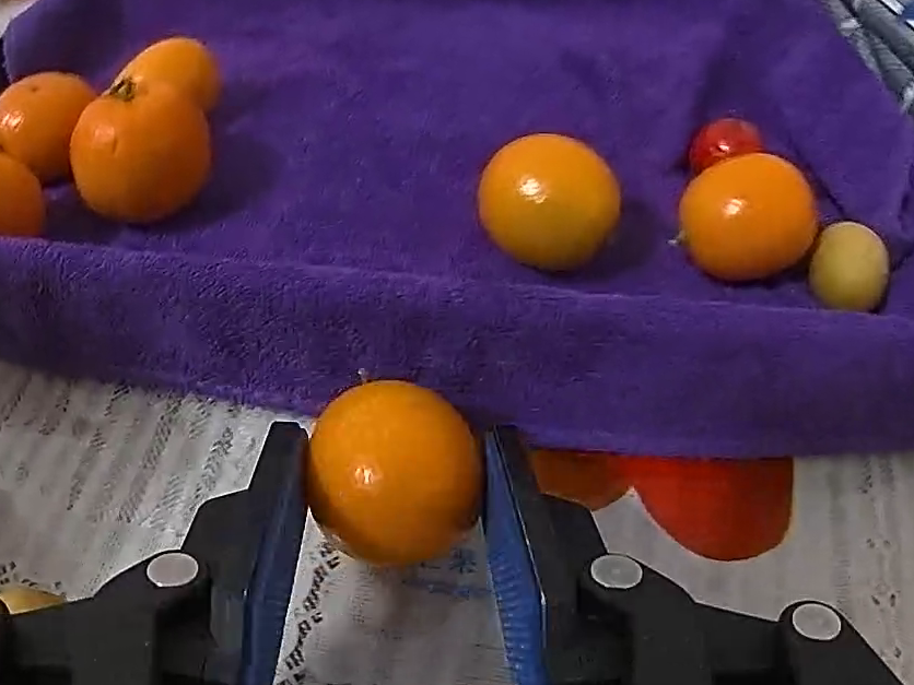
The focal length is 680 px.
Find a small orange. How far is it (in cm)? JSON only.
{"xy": [396, 477], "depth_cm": 10.2}
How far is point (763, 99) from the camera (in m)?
0.208
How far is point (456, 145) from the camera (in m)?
0.208
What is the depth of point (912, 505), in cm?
11.8
